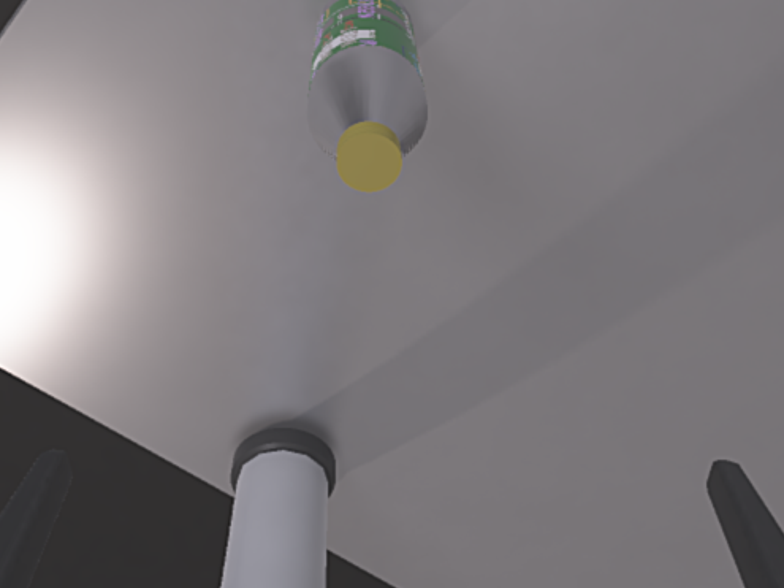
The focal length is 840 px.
Give me the side offset to the bottle, measured from the fingertips.
Left 1.0 cm.
what sideways move puts the gripper in line with pixel (323,91)?
Left 3.1 cm.
Would a 80 cm advance of the TCP along its approach vector fall short of pixel (271,35)? Reply YES or NO.
NO.
How far away from the viewer does the bottle sit?
40.1 cm.
How far must the end effector move forward until its tips are level with pixel (323,91)?
30.4 cm.
